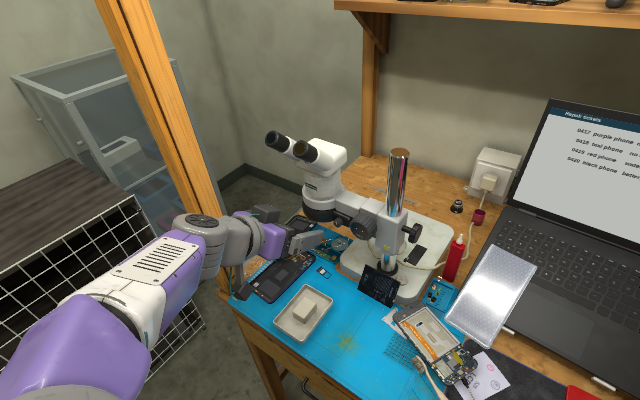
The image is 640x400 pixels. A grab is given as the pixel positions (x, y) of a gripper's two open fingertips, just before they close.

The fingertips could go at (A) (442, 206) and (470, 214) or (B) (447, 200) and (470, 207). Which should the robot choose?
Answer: A

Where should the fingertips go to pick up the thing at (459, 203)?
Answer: [[444, 205], [468, 212]]

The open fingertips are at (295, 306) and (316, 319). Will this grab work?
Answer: Yes

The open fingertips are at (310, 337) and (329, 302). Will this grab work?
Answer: No

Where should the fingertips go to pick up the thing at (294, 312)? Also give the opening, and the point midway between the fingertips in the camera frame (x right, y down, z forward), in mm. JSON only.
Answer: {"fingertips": [[291, 325], [317, 299]], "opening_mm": 76, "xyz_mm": [-31, 232, 675]}

